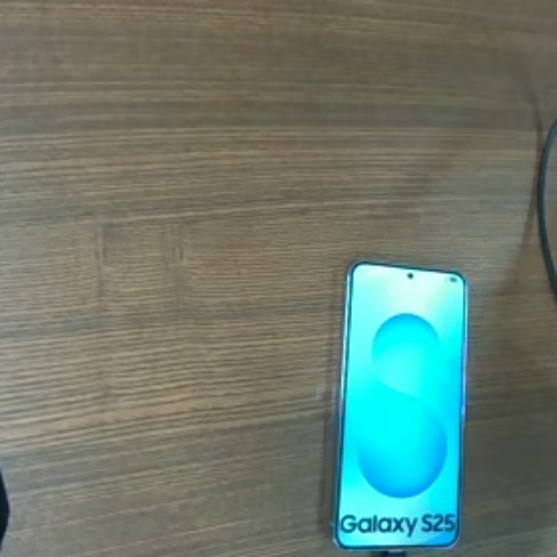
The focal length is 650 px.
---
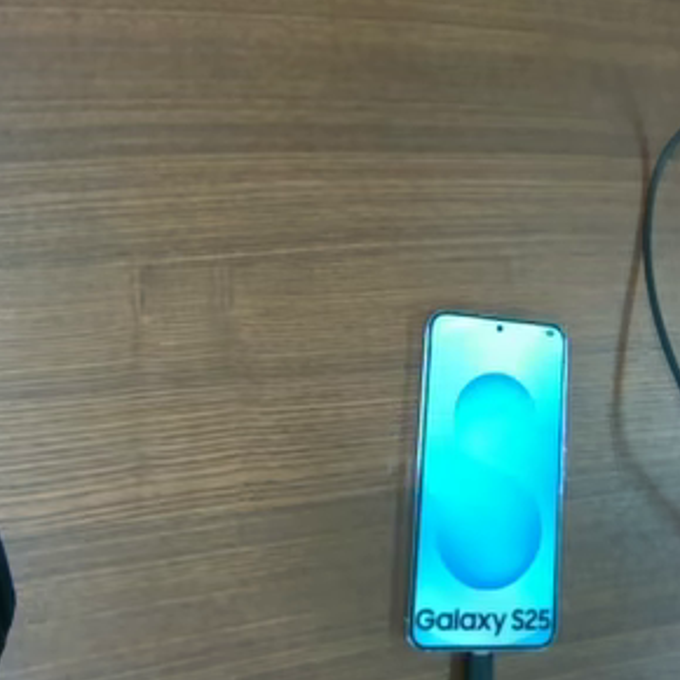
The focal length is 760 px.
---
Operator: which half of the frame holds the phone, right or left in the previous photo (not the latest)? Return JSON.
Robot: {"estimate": "right"}
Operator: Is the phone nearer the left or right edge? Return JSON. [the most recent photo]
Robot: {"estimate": "right"}
